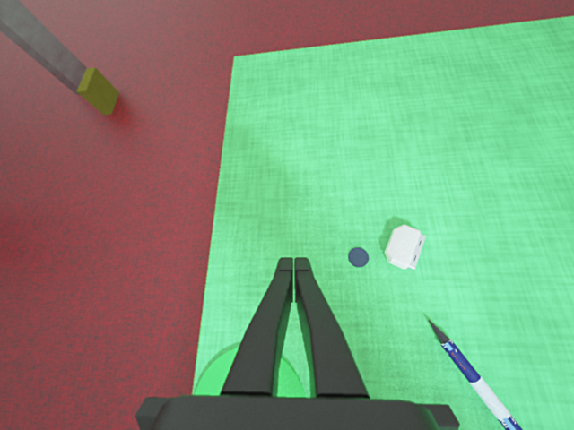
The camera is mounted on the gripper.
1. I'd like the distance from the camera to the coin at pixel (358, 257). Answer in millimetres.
The coin at pixel (358, 257) sits about 218 mm away.
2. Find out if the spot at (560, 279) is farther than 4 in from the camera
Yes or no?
yes
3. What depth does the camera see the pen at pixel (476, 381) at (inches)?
Around 6.7 in.
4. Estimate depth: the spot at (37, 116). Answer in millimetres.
About 1737 mm.
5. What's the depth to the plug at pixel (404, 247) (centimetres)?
It's 20.5 cm away.
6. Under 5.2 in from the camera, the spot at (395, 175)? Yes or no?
no
